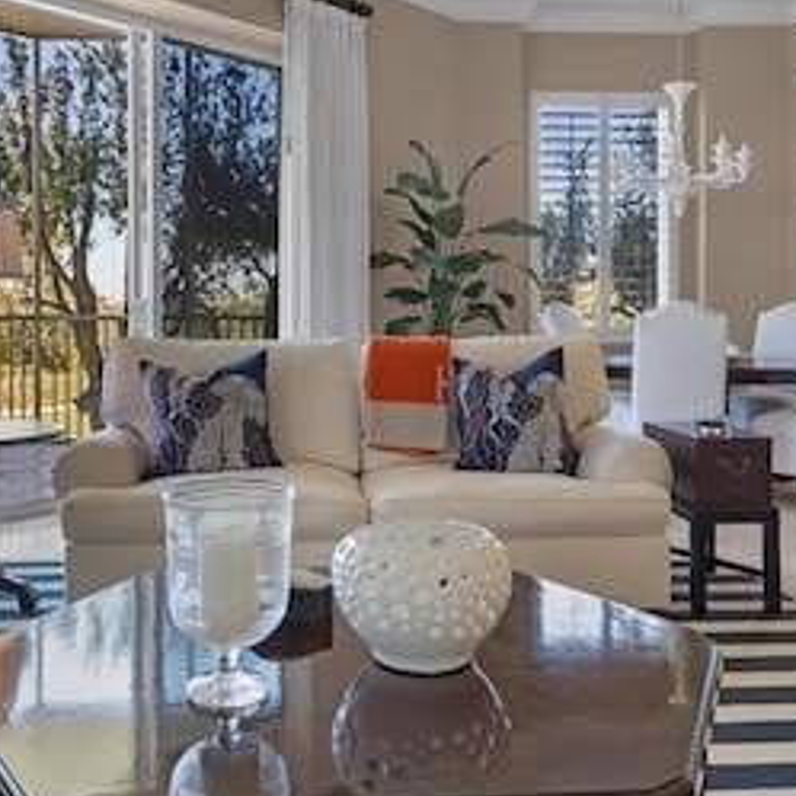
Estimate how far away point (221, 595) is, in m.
1.627
